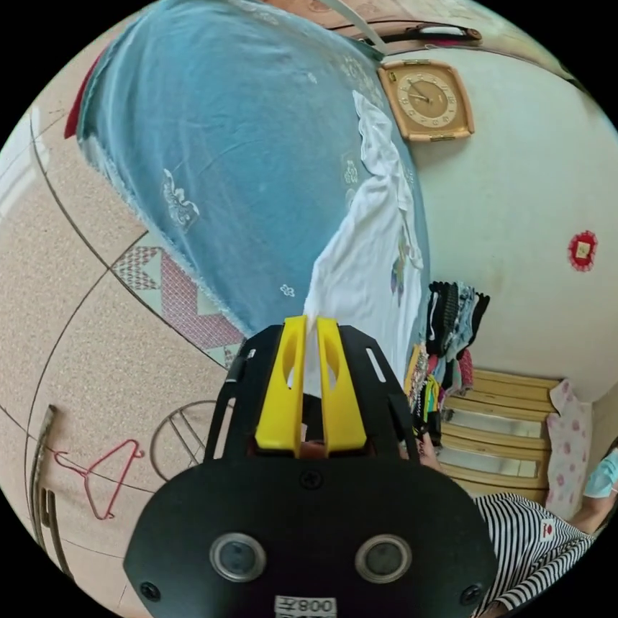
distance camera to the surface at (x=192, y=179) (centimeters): 18
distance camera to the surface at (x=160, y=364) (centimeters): 54
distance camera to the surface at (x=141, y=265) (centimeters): 48
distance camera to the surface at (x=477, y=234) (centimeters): 90
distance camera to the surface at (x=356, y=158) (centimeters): 32
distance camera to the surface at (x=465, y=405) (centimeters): 148
